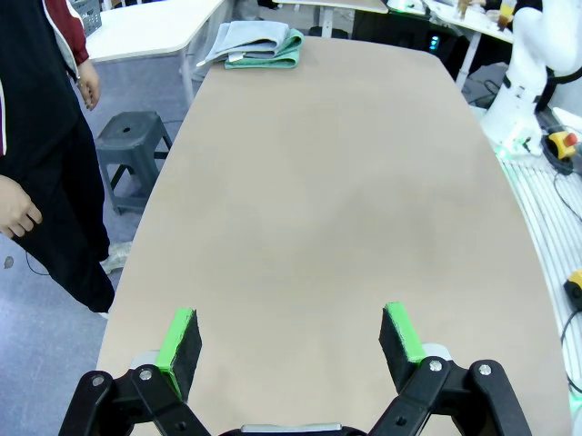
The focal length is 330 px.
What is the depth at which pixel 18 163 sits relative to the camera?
0.503 m

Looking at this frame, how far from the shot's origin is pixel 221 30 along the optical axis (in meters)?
0.745

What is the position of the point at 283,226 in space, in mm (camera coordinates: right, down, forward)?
(-8, 4, 432)

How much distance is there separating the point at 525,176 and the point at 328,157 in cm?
61.5

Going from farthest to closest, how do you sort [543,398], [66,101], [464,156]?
[66,101], [464,156], [543,398]

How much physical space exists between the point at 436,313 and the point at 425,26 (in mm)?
1853

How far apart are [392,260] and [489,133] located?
2.132 ft

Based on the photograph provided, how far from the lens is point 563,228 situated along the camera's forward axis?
0.630 m

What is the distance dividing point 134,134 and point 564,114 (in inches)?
65.84

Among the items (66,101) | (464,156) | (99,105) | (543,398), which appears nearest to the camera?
(543,398)

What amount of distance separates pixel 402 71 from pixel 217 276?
0.663 metres

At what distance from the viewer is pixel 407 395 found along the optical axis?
0.081 m

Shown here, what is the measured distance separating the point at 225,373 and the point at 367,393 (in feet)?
0.492

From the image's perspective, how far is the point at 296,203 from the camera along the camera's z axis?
45.5 centimetres

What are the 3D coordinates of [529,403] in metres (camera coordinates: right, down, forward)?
(0.297, 0.222, 0.284)

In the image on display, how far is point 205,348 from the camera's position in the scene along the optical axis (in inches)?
13.06

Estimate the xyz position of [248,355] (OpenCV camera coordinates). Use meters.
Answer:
(-0.043, 0.140, 0.330)

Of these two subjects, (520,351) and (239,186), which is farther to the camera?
(239,186)

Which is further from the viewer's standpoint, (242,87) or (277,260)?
(242,87)

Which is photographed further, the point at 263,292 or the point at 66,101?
the point at 66,101

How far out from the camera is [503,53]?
66.24 inches

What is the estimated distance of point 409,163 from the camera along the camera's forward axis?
20.33 inches

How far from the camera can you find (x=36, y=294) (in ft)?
4.029
